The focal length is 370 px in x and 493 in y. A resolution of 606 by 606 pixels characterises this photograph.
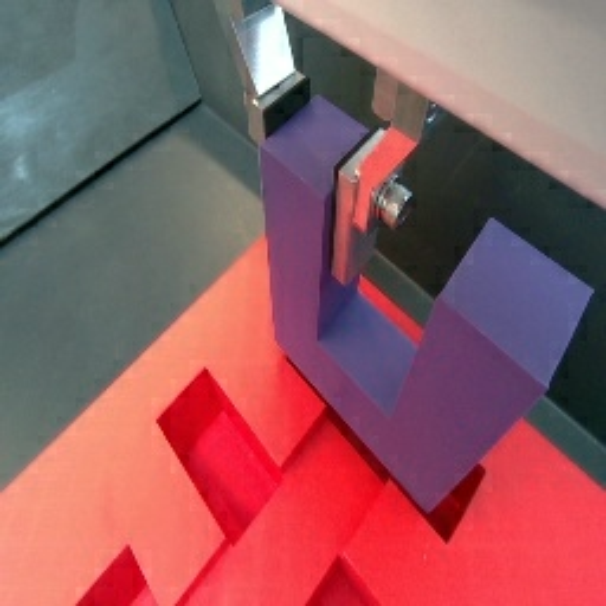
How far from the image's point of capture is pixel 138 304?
29.8 centimetres

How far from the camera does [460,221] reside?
0.25m

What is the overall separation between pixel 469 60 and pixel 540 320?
0.199ft

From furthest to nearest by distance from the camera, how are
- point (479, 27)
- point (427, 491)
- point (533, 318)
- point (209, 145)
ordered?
1. point (209, 145)
2. point (427, 491)
3. point (533, 318)
4. point (479, 27)

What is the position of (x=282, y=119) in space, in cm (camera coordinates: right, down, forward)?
(-0.5, -5.0, 13.4)

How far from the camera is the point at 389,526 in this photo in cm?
16.4

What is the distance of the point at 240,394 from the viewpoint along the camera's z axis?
0.657 feet

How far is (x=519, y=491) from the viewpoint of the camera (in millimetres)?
168

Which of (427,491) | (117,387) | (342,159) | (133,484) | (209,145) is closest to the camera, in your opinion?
(342,159)

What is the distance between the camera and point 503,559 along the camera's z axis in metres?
0.16

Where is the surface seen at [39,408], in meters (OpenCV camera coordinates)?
(-0.185, 0.057, 0.263)

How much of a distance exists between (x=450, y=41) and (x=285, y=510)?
162mm

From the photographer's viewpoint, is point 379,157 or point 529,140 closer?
point 529,140

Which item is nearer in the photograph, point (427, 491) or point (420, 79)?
point (420, 79)

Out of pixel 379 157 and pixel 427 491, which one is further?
pixel 427 491

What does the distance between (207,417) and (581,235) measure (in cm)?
23.0

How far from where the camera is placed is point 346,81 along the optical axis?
270mm

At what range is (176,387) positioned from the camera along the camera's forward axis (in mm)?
205

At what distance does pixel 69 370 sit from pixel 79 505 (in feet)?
0.40

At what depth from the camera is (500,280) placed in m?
0.10

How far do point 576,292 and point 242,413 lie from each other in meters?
0.15

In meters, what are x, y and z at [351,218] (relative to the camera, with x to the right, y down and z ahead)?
(0.018, -0.021, 0.123)

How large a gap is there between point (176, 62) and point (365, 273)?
283 mm
